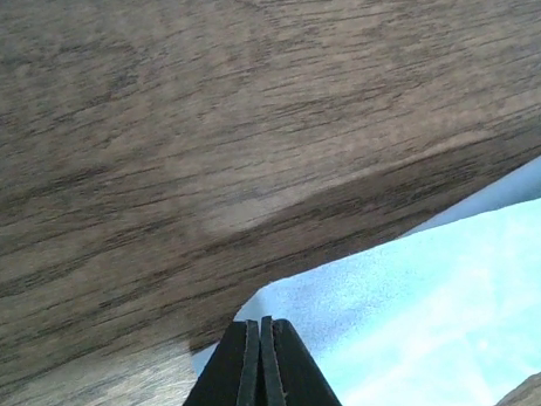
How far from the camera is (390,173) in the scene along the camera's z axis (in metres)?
0.128

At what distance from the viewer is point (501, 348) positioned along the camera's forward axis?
0.468 ft

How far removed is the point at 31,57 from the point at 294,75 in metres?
0.063

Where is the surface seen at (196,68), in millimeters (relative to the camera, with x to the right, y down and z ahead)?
(-18, -33, 110)

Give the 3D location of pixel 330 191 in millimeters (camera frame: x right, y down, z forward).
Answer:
(16, -3, 124)

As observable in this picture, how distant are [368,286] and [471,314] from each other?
1.57 inches

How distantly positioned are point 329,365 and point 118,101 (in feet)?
0.270

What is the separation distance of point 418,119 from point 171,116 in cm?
6.9

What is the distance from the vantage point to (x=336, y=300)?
4.44 inches

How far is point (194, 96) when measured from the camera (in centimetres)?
11.1

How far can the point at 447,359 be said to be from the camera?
0.137 m

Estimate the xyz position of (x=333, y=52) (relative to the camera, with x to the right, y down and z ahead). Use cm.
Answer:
(1.7, -4.0, 12.0)

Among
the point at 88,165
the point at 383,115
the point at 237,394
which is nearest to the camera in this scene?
the point at 237,394

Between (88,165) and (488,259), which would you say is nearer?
(88,165)

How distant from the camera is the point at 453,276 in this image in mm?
127

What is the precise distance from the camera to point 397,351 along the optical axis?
0.127 meters

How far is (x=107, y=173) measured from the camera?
0.107 meters

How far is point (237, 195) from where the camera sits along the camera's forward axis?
0.116 metres

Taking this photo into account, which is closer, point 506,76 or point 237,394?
point 237,394

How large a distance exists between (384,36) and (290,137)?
0.039 m

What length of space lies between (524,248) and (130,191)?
10.9cm

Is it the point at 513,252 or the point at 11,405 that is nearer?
the point at 11,405

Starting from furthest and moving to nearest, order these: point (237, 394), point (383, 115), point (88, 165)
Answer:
point (383, 115) → point (88, 165) → point (237, 394)
